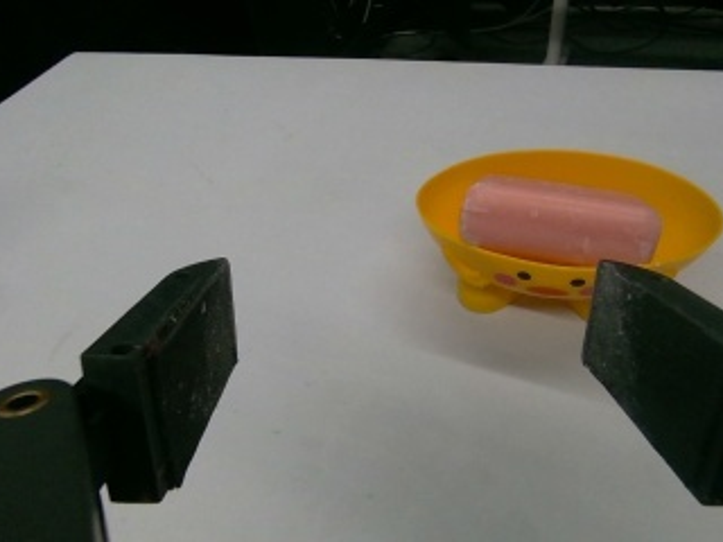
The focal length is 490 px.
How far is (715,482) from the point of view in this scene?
0.070m

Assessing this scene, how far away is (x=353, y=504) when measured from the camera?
0.204 m

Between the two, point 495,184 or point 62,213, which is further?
point 62,213

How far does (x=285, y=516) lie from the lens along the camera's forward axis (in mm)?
206

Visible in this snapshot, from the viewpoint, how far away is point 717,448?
2.70 inches

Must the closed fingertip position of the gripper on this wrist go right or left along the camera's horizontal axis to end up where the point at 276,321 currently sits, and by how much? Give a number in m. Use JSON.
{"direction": "left", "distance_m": 0.058}

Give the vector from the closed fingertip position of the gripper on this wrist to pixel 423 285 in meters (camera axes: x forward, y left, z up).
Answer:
(0.158, -0.024, -0.002)

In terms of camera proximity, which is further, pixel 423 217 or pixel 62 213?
pixel 62 213

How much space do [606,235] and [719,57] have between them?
176.7cm

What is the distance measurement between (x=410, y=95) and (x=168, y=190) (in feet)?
0.667

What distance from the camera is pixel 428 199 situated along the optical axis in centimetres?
23.8

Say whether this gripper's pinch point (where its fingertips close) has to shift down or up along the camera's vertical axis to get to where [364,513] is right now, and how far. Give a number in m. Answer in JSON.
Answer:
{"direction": "down", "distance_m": 0.093}

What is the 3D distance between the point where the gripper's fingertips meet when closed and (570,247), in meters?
0.109

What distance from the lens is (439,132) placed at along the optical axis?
358 millimetres

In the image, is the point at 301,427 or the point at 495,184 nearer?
the point at 495,184

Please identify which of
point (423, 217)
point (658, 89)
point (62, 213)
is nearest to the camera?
point (423, 217)

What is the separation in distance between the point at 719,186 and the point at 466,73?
0.209 meters

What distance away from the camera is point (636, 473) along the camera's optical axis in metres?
0.192

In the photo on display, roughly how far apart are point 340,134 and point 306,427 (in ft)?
0.765

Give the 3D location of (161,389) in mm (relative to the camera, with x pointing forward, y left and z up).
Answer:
(69, 28, -17)

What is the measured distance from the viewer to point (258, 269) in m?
0.302

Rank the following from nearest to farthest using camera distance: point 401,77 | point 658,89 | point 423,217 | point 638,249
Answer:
1. point 638,249
2. point 423,217
3. point 658,89
4. point 401,77

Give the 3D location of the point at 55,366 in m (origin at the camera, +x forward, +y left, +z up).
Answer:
(0.282, 0.175, -0.055)

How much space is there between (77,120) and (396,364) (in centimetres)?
41.6

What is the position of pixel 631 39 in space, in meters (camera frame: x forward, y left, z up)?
(1.632, -0.912, 0.783)

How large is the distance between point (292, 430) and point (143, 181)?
253mm

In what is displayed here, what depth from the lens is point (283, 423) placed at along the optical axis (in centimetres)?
23.3
